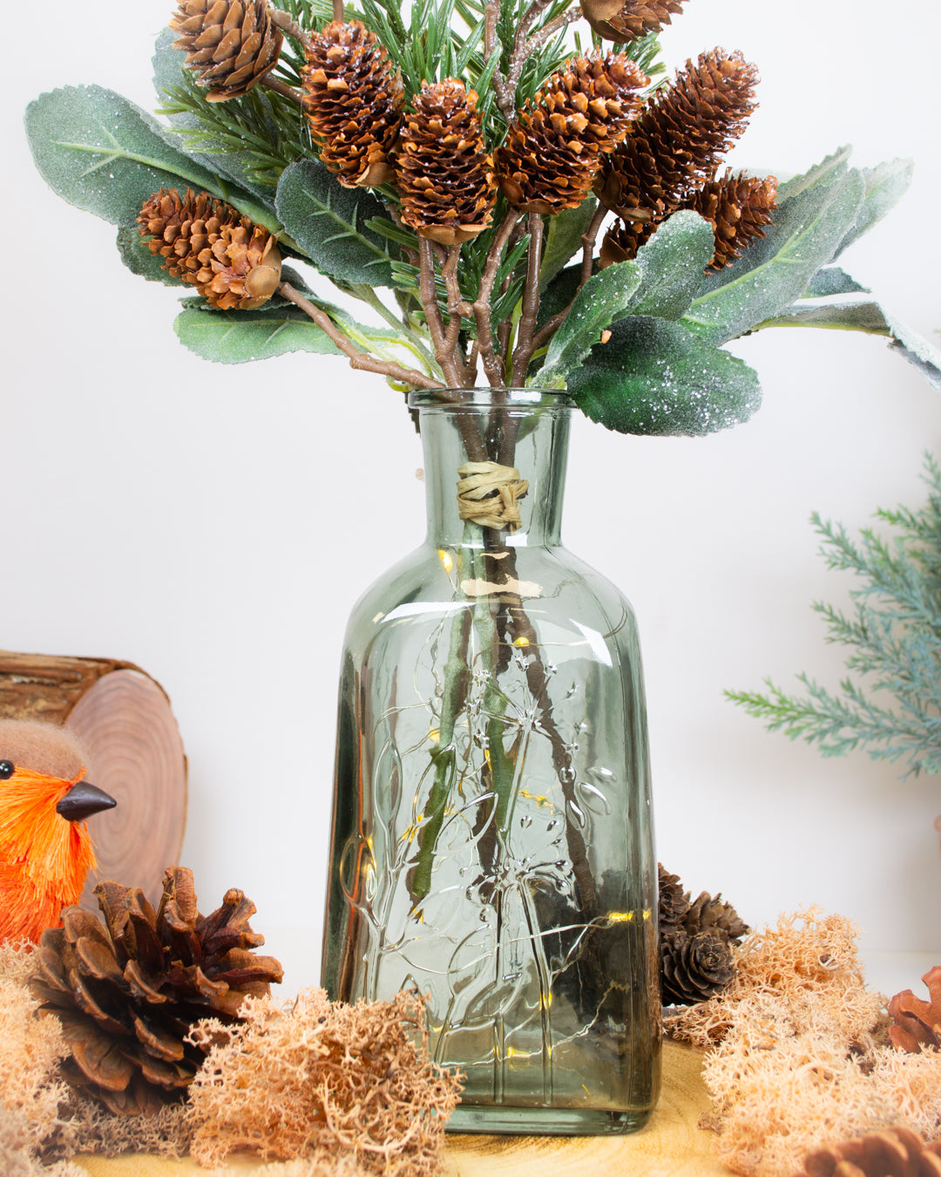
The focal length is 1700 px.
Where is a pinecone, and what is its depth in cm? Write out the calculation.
Pixel: (147, 986)
Edge pixels: (67, 1078), (232, 890)
Apparent span = √((232 − 67)² + (1078 − 890)²) = 250 px
Physical span ≈ 6.4 cm
Depth = focal length × physical span / apparent span = 1700 × 6.4 / 250 = 43.5 cm
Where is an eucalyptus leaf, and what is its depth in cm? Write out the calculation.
Pixel: (113, 154)
Edge pixels: (26, 119), (278, 225)
Apparent span = √((278 − 26)² + (225 − 119)²) = 273 px
Physical span ≈ 7.2 cm
Depth = focal length × physical span / apparent span = 1700 × 7.2 / 273 = 44.8 cm
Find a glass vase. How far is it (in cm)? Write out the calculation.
Pixel: (499, 790)
Edge pixels: (470, 396), (528, 1132)
Apparent span = √((528 − 470)² + (1132 − 396)²) = 738 px
Physical span ≈ 19.0 cm
Depth = focal length × physical span / apparent span = 1700 × 19.0 / 738 = 43.8 cm
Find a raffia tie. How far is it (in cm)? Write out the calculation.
Pixel: (490, 494)
Edge pixels: (459, 466), (519, 521)
Apparent span = √((519 − 459)² + (521 − 466)²) = 81 px
Physical span ≈ 2.1 cm
Depth = focal length × physical span / apparent span = 1700 × 2.1 / 81 = 44.1 cm
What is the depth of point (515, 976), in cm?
43.3
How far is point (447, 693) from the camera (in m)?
0.437
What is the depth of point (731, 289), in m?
0.444
